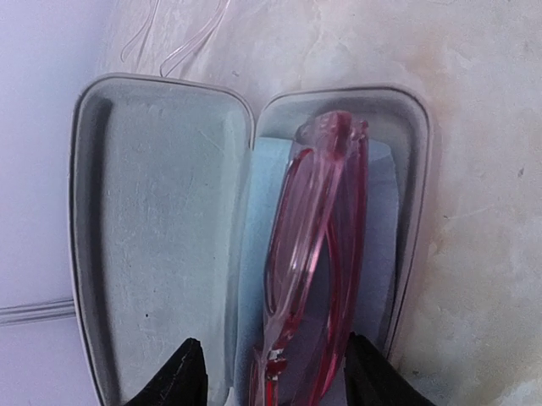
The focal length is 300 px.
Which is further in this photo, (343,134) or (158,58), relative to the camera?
(158,58)

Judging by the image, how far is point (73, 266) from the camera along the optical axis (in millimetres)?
90

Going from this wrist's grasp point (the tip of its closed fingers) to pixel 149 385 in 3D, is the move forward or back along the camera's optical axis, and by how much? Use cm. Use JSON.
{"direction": "back", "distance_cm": 3.1}

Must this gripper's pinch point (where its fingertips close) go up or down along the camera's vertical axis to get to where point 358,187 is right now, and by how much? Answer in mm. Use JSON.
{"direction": "up", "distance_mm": 56}

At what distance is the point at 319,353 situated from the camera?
0.328 ft

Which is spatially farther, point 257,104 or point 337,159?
point 257,104

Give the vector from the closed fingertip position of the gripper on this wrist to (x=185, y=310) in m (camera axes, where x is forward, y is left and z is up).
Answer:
(0.033, 0.040, 0.002)

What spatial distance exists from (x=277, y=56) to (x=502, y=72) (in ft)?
0.32

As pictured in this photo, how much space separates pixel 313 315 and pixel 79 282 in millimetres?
87

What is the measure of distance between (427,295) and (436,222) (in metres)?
0.02

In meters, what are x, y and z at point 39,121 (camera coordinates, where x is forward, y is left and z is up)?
(0.406, 0.414, 0.147)

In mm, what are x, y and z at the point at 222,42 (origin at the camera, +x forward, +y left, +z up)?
(157, 29, 94)

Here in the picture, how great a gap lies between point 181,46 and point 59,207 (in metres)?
0.50

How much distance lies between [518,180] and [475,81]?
0.107 ft

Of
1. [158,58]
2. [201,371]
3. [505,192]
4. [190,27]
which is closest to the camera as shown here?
[505,192]

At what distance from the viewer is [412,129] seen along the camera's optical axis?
0.288 ft

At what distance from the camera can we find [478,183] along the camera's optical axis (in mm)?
74

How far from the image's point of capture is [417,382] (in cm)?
8.5

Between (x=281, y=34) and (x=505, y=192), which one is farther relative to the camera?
(x=281, y=34)

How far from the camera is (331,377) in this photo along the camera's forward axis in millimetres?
100

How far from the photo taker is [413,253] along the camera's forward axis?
0.09 m

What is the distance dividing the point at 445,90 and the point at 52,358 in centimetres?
77.6

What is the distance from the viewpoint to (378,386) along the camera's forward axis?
0.06 m

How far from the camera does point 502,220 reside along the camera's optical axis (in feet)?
0.23

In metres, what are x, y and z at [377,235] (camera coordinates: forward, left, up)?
(0.094, -0.035, -0.011)

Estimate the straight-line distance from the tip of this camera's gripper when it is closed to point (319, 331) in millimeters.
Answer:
17

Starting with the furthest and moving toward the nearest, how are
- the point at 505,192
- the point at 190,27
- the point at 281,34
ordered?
the point at 190,27 > the point at 281,34 > the point at 505,192
